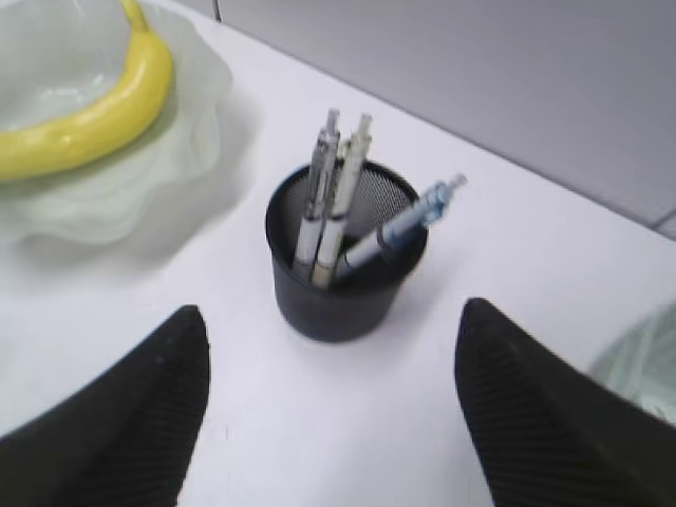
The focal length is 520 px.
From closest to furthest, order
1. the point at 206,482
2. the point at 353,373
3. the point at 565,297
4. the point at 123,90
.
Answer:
the point at 206,482 → the point at 353,373 → the point at 565,297 → the point at 123,90

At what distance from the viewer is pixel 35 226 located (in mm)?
331

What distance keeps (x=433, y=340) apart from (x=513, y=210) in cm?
11.2

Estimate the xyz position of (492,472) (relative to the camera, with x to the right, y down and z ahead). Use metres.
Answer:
(0.030, 0.047, 0.102)

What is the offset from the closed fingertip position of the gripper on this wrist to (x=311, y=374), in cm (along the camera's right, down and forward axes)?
(-1.6, 5.8, 18.9)

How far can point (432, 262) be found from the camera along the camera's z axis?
34.4 cm

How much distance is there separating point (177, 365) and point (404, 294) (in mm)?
247

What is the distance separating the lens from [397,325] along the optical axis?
325mm

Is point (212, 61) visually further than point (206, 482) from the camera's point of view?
Yes

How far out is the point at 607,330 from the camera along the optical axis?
33.4 cm

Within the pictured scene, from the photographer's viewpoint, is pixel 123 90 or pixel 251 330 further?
pixel 123 90

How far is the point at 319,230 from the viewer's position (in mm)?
293

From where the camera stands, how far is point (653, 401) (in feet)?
1.00

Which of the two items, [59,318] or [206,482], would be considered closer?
[206,482]

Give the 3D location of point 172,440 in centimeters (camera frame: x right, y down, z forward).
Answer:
(-3.1, 3.8, 9.7)

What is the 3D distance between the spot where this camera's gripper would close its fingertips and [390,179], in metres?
0.17

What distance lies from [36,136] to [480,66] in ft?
0.99

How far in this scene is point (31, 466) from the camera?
0.06 metres

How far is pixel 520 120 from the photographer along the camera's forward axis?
37.9cm

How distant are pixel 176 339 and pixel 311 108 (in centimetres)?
34.6

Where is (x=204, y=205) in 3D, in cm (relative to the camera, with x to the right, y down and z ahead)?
(-9.2, -1.9, 35.0)

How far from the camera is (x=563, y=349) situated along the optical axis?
12.91 inches

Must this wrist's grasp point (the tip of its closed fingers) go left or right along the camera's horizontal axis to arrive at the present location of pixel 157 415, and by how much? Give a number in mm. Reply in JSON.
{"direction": "left", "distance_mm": 30}

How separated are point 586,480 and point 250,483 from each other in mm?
255

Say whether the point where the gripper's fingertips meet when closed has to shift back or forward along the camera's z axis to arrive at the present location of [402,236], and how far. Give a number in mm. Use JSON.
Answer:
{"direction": "forward", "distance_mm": 149}

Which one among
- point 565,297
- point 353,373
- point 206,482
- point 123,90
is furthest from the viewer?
point 123,90

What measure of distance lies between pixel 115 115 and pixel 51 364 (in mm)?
173
